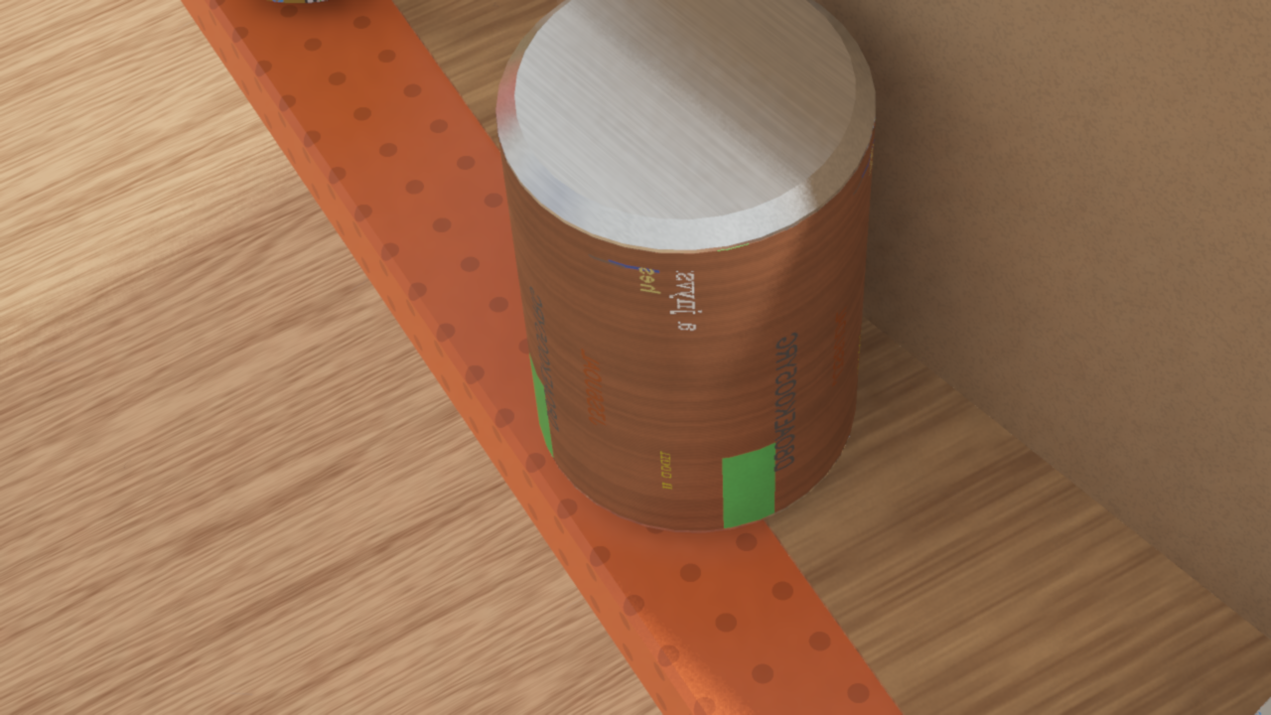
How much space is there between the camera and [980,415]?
1.667 ft

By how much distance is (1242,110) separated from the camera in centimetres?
37.6

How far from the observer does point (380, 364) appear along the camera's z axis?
1.583 meters

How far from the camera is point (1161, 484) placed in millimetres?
468

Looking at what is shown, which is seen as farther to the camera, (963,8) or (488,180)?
(488,180)

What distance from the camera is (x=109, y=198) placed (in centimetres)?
168.6

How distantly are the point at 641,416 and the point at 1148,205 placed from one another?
111 mm

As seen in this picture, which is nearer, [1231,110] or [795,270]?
[1231,110]

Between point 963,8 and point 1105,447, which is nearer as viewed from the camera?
point 963,8

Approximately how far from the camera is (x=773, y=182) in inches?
16.09

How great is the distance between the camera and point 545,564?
148.1cm

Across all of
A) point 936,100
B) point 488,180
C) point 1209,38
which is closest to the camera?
point 1209,38

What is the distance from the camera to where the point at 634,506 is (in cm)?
48.5

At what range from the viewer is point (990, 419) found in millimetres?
507

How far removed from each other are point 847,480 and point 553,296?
3.88 inches

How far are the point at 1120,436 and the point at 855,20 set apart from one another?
106mm

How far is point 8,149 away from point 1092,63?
1444mm

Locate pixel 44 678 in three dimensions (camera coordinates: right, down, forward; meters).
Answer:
(-0.391, 0.212, 1.447)

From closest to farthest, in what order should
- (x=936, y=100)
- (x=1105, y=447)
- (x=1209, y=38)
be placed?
(x=1209, y=38) < (x=936, y=100) < (x=1105, y=447)

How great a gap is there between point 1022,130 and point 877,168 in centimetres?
5.6

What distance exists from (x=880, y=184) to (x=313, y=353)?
1.146 meters

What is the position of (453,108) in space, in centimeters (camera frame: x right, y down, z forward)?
(-4.8, -6.5, 57.2)

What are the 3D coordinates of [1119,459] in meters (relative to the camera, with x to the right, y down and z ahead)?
(0.105, 0.022, 0.475)
